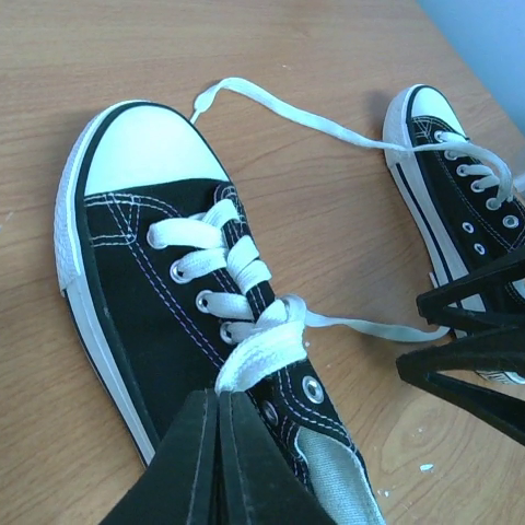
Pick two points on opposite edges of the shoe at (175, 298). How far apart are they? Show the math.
Actual span ≈ 14.9 cm
Edges: (56, 201), (354, 444)
Apparent span = sqrt((354 - 56)^2 + (444 - 201)^2) = 385 px
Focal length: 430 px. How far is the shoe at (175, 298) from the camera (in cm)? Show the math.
Distance from the camera = focal length * actual span / apparent span = 430 * 14.9 / 385 = 16.6 cm
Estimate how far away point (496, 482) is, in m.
0.253
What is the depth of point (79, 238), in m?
0.172
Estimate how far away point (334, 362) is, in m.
0.237
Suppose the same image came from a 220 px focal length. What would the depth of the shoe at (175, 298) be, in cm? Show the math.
Distance from the camera = focal length * actual span / apparent span = 220 * 14.9 / 385 = 8.5 cm
